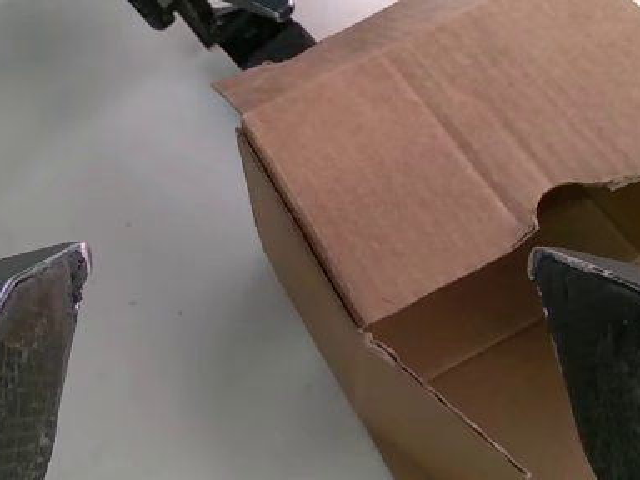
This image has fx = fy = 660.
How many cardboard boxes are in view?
One box
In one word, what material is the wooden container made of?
Cardboard
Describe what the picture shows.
An open brown cardboard box sits on a pale surface, with dark gripper fingers at the left and right edges and part of a dark object at the top.
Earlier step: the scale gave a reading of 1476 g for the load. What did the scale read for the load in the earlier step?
The scale read 1476 g.
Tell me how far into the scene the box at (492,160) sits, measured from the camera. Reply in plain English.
Approximately 145 millimetres.
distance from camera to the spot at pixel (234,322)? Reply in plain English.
I'd estimate 214 millimetres.
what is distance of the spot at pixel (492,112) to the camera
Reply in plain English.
Approximately 152 millimetres.
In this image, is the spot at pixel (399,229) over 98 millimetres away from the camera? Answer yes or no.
yes
